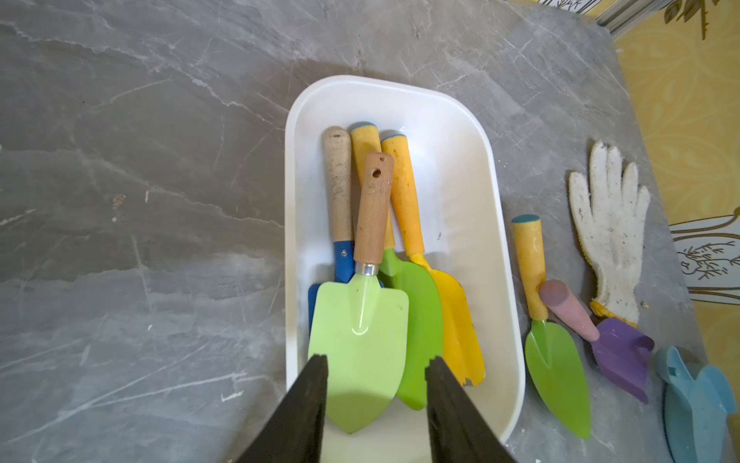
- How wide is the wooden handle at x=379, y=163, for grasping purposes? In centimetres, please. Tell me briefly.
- Close to 2.2 cm.
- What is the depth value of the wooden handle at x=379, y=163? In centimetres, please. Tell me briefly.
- Maybe 19.3 cm.
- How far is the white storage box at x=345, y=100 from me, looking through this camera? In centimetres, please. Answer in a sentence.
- Its depth is about 19.6 cm.
